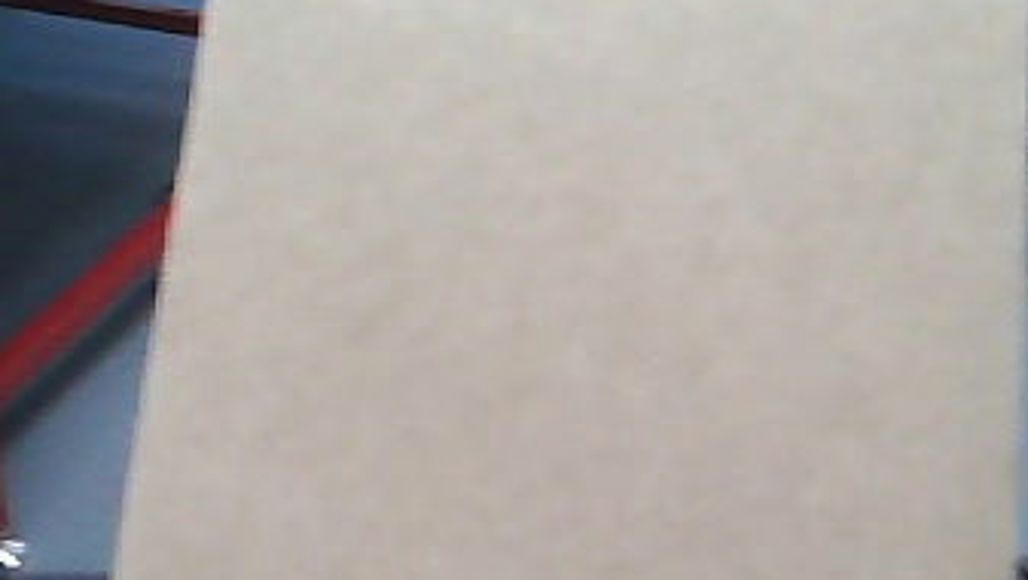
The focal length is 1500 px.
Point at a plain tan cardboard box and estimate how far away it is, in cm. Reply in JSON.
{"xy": [581, 273], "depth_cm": 8.2}
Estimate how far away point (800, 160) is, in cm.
8.3
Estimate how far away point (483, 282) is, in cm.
8.2
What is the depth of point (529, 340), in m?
0.082
